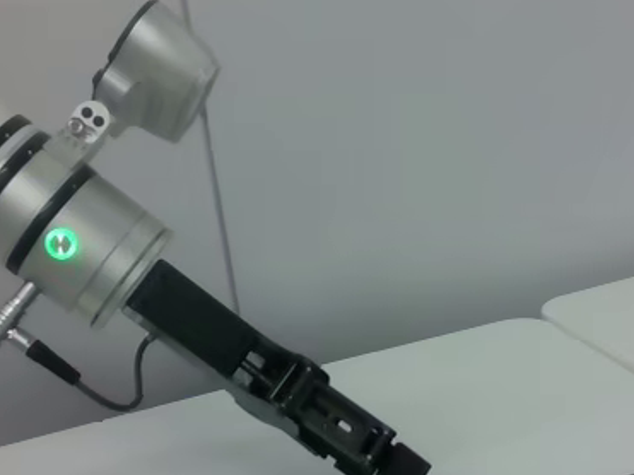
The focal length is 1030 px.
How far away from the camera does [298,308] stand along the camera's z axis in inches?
31.78

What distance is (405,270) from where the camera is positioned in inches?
32.17

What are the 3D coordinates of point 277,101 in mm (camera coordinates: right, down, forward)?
(-28, -98, 755)

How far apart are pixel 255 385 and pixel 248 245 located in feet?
1.08

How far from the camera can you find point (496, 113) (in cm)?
79.4

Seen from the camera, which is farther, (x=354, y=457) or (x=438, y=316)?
(x=438, y=316)

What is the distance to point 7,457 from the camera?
0.67m

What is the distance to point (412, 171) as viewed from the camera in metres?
0.79

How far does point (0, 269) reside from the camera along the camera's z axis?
74.7 centimetres

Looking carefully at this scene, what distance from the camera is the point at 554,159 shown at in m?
0.82

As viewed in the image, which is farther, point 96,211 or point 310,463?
point 310,463

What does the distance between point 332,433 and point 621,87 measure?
46.1 centimetres

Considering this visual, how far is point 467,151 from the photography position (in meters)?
0.80

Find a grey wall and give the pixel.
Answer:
(458,81)

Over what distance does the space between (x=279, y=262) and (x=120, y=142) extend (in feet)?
0.49

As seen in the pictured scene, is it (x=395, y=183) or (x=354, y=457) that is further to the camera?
(x=395, y=183)

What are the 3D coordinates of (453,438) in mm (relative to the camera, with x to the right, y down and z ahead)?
(82, 121, 615)

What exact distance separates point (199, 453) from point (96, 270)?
0.24 m
